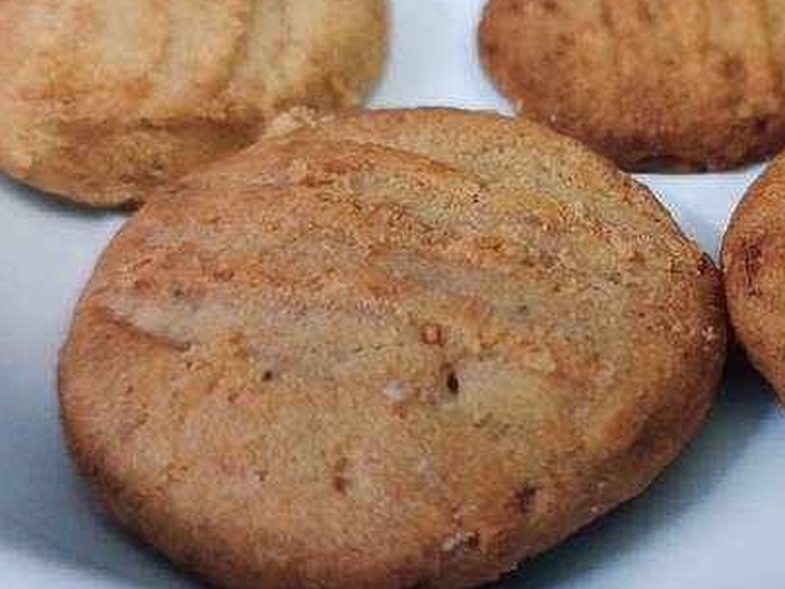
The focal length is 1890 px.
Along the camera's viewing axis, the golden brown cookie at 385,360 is 0.151 m out.
